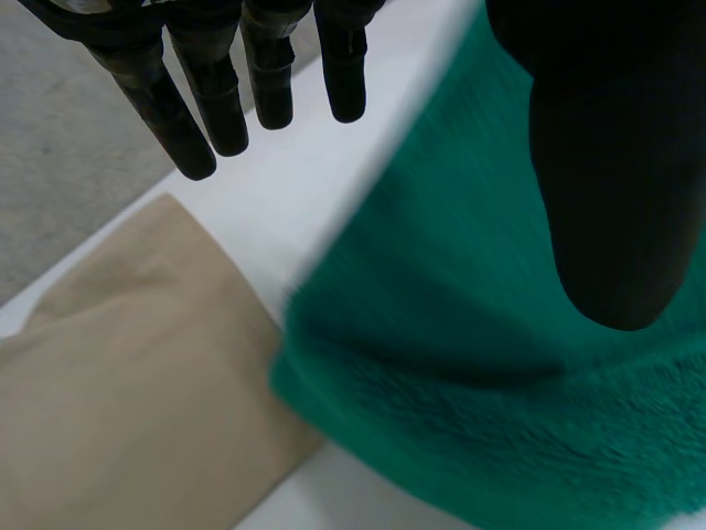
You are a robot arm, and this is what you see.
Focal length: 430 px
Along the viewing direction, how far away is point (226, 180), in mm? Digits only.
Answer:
435
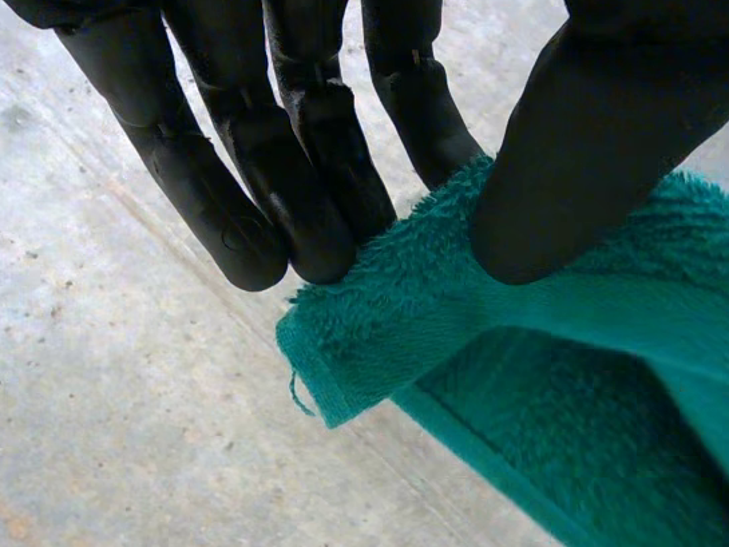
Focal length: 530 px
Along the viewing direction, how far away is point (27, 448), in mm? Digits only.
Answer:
622
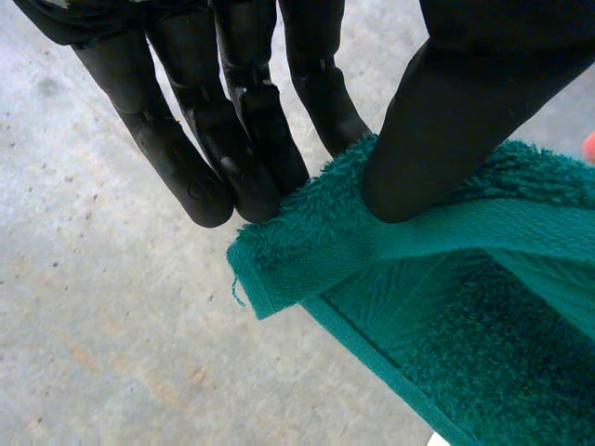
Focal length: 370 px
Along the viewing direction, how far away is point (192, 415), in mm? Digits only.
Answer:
631
